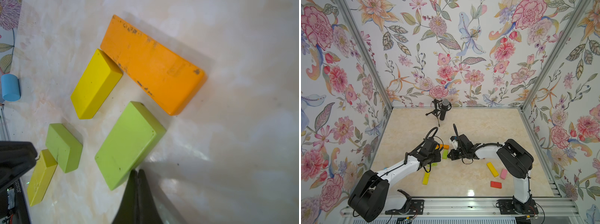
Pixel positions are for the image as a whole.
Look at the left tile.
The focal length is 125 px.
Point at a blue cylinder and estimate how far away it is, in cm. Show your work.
Location: (10, 87)
Edge pixels: (9, 74), (11, 101)
Size in the image = √((11 − 9)² + (101 − 74)²) = 27 px
Physical size ≈ 6.4 cm
Depth = focal length × physical size / size in the image = 125 × 6.4 / 27 = 29.6 cm
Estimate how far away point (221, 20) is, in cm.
7.2
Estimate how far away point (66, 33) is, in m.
0.181
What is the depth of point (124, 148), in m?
0.086
